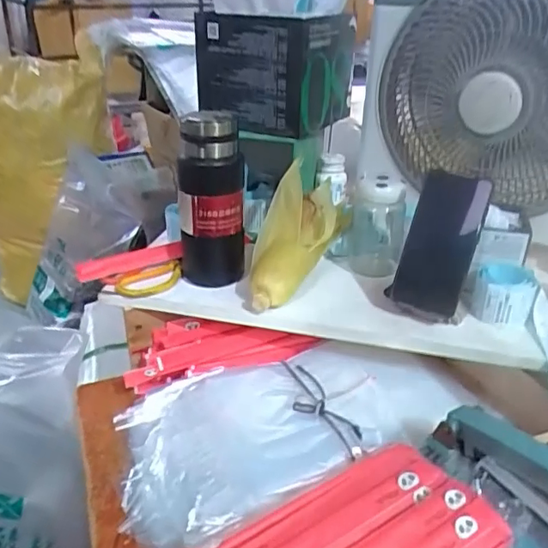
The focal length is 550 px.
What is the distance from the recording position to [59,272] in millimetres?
1473

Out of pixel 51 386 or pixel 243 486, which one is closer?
pixel 243 486

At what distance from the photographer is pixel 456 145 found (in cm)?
82.1

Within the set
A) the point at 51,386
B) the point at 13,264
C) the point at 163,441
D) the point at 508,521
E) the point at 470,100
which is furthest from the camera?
the point at 13,264

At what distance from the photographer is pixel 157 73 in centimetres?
140.9

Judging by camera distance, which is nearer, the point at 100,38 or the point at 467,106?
the point at 467,106

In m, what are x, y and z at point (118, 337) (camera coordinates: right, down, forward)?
(-0.362, 0.148, 1.280)

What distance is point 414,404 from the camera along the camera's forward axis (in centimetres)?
62.0

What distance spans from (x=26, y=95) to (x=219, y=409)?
120.1 centimetres

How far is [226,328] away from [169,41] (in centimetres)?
93.6

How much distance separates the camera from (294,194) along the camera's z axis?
2.246 feet

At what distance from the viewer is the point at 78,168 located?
4.958ft

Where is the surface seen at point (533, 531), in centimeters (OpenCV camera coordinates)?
(21.7, 21.5, 45.5)

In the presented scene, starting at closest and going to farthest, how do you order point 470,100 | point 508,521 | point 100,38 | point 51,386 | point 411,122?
point 508,521 < point 51,386 < point 470,100 < point 411,122 < point 100,38

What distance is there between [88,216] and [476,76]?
1058 mm

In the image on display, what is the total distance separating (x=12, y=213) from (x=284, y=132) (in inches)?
45.30

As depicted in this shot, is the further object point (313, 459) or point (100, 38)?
point (100, 38)

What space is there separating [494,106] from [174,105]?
0.890m

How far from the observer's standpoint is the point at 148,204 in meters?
1.549

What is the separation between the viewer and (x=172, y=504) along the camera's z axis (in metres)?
0.550

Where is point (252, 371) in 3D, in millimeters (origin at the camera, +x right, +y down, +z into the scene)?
(-26, 119, 669)

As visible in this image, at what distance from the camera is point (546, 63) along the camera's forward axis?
0.676m

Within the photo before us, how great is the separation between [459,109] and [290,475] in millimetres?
564
